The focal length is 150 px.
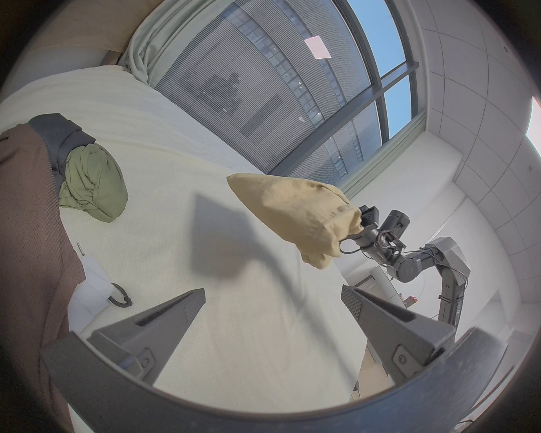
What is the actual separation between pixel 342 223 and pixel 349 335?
1.943 ft

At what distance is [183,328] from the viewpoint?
63 millimetres

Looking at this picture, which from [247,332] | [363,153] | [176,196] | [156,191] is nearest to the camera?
[247,332]

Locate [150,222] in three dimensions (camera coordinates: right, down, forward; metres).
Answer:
(-0.198, 0.008, 0.201)

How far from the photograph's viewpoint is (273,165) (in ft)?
4.92

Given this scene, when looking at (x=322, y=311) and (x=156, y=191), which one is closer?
(x=156, y=191)

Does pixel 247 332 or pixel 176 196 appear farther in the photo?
pixel 176 196

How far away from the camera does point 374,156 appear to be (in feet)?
5.17

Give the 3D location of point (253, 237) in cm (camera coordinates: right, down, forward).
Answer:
(-4.9, 5.8, 42.5)

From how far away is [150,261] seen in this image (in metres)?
0.17

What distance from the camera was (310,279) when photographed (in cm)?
52.8

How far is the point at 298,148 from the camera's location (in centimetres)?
140.2

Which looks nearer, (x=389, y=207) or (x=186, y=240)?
(x=186, y=240)

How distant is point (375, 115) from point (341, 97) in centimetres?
59.3

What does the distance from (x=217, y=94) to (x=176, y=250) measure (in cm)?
115.2

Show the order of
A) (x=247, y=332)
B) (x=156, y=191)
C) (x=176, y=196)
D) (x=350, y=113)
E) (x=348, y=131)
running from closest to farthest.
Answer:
(x=247, y=332)
(x=156, y=191)
(x=176, y=196)
(x=350, y=113)
(x=348, y=131)

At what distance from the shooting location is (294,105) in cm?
108.8

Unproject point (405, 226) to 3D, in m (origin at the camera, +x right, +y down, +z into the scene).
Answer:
(0.325, 0.022, 0.273)

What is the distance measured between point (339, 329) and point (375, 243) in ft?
1.24

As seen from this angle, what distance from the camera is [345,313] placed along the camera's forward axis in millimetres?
577

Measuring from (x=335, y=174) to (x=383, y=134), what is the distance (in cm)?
101.3

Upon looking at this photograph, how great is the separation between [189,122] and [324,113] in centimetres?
124.2

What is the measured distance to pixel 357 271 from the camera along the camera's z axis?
6.904ft
